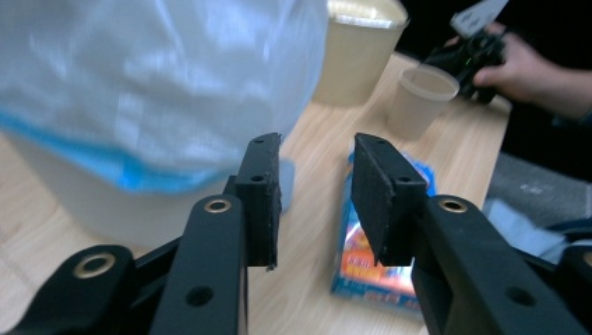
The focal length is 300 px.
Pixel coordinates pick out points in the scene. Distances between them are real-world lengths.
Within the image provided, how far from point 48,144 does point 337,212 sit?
0.256 m

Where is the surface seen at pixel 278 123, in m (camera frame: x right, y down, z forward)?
(-0.009, -0.022, 0.150)

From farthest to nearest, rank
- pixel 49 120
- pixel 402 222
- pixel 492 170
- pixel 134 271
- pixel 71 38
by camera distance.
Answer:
pixel 492 170 > pixel 49 120 > pixel 71 38 > pixel 402 222 > pixel 134 271

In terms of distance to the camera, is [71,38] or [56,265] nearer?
[71,38]

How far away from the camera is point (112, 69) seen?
0.118m

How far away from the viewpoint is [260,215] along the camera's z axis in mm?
83

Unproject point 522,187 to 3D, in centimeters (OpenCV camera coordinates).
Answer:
(102.7, 9.0, 136.2)

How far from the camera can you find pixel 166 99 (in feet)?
0.419

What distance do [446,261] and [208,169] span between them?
0.394ft

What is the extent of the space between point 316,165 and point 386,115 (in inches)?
6.57

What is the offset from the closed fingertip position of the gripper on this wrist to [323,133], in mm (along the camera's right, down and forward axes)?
(32, -43, 310)

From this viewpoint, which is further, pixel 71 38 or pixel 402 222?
pixel 71 38

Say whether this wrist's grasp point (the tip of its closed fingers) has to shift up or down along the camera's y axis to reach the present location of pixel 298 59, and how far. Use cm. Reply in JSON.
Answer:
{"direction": "up", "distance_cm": 4.9}

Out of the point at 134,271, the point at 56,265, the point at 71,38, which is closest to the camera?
the point at 134,271

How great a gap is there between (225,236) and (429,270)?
52mm

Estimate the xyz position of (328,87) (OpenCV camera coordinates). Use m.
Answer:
(0.047, -0.117, 0.439)

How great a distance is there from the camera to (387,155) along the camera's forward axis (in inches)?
3.78

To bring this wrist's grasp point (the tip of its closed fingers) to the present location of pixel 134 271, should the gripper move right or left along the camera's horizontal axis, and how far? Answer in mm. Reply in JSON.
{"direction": "left", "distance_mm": 39}

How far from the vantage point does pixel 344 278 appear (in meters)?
0.244

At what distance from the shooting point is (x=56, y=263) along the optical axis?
256 millimetres

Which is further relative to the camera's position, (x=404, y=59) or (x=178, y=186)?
(x=404, y=59)

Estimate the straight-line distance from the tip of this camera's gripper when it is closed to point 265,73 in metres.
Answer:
0.043

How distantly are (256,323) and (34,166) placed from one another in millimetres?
204

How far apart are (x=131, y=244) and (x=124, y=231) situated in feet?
0.082

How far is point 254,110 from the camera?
0.135 m

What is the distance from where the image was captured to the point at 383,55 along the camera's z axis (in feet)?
1.347

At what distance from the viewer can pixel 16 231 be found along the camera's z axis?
26.8 cm
